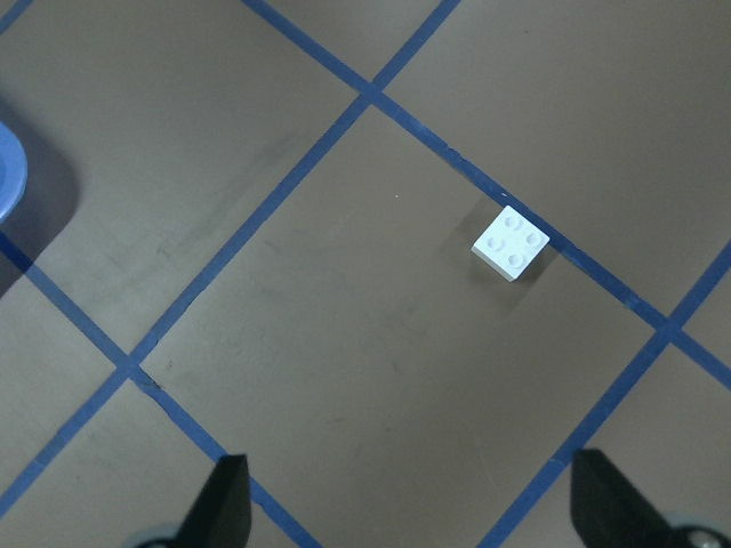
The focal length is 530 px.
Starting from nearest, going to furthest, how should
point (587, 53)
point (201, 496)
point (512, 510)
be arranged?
point (201, 496)
point (512, 510)
point (587, 53)

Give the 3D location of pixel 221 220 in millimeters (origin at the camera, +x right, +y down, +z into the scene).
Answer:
(-97, -35, 350)

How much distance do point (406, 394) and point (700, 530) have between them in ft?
0.75

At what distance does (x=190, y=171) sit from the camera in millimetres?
356

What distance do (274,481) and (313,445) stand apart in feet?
0.11

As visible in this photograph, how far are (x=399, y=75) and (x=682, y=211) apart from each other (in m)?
0.20

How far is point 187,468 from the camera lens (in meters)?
0.33

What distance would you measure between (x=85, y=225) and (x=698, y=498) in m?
0.42

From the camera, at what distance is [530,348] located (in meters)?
0.32

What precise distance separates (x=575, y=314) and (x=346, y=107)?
19.6cm

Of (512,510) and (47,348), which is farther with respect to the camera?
(47,348)

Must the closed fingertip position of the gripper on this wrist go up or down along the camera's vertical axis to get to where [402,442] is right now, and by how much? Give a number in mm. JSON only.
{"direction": "down", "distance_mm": 45}

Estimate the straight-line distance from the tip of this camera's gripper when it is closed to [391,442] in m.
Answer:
0.17

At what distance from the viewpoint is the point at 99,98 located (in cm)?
36.8

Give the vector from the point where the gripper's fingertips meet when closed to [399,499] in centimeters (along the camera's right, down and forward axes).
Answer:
(0.7, 7.8, 15.9)

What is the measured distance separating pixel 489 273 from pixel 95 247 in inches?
10.22

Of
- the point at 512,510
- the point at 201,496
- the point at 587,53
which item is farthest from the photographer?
the point at 587,53

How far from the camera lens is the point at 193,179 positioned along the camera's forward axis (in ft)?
1.17

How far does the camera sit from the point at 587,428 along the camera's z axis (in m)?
0.31

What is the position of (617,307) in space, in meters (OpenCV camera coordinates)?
(0.151, 0.020, 0.321)

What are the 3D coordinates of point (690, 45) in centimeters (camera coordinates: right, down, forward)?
(20.6, -14.6, 33.7)

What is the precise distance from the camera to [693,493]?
0.30 meters

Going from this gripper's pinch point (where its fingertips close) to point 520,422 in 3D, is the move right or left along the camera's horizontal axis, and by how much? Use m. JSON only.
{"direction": "right", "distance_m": 0.079}

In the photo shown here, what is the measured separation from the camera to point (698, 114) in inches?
13.03

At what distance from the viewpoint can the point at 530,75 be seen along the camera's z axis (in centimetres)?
34.3

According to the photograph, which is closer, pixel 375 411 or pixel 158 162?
pixel 375 411

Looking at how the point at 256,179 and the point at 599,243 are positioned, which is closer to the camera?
the point at 599,243
